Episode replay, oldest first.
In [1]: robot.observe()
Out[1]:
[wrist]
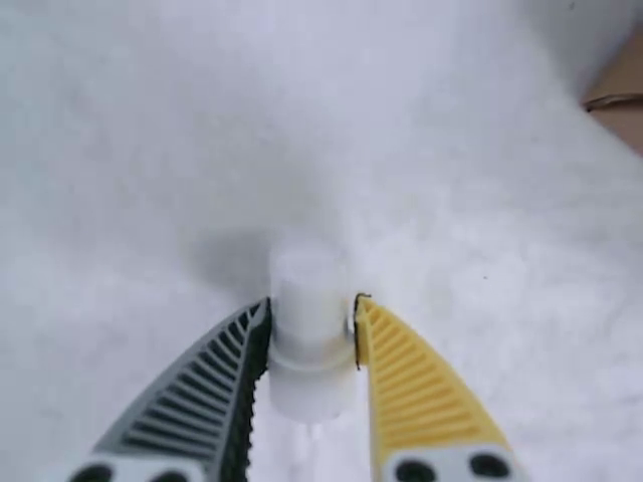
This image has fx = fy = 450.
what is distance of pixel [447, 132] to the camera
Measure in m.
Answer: roughly 0.153 m
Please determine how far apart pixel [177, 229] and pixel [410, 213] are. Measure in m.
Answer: roughly 0.083 m
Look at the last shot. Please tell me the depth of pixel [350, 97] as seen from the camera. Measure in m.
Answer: roughly 0.151 m
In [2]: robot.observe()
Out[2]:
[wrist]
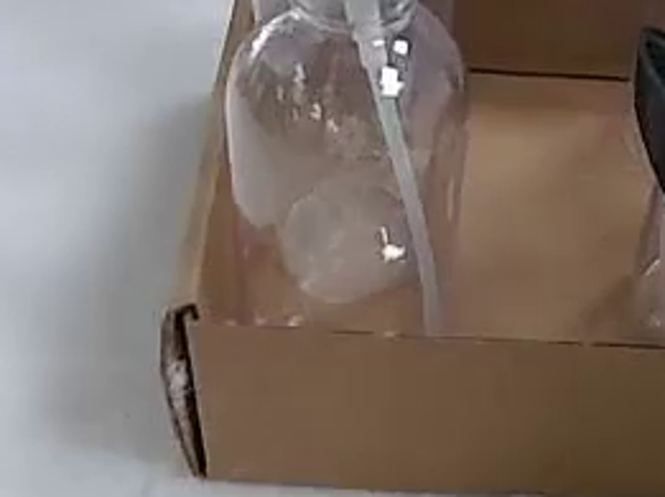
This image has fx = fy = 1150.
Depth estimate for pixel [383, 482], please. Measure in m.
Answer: roughly 0.274 m
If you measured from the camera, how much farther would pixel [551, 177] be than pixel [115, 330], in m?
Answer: roughly 0.048 m
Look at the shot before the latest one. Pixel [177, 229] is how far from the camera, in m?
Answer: roughly 0.162 m
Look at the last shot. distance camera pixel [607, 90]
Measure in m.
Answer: roughly 0.399 m
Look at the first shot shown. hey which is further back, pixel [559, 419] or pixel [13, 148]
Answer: pixel [559, 419]
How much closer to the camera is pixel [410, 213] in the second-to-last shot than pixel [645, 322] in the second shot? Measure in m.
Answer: 0.155 m
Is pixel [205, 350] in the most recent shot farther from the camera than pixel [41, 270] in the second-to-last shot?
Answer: yes
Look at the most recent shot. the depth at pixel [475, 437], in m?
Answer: roughly 0.257 m
